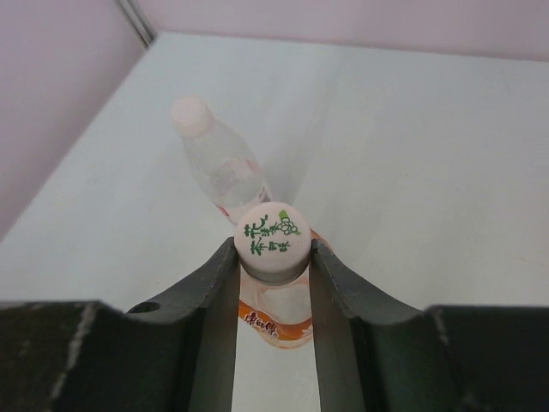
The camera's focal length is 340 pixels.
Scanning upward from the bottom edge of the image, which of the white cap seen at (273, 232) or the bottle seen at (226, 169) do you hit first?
the white cap
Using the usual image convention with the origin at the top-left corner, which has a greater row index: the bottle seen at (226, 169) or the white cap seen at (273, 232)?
the white cap
